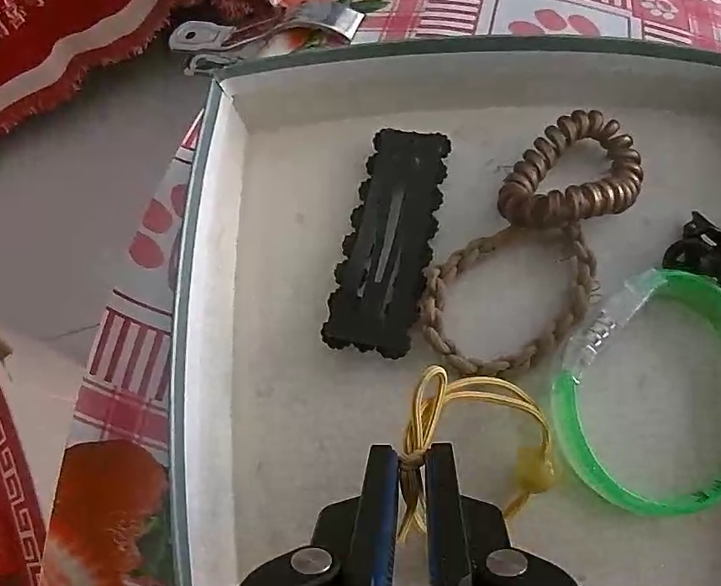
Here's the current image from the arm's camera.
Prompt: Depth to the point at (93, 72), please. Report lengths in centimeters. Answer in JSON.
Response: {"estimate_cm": 95.4}

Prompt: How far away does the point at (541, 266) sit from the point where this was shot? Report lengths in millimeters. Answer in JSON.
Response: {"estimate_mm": 158}

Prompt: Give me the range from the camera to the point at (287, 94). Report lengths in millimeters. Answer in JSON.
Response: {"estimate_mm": 179}

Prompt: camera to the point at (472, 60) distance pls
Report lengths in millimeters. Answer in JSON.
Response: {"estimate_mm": 165}

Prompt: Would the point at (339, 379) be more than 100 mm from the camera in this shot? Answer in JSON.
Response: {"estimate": true}

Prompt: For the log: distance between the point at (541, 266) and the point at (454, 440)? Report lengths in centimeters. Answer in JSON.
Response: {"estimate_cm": 6.1}

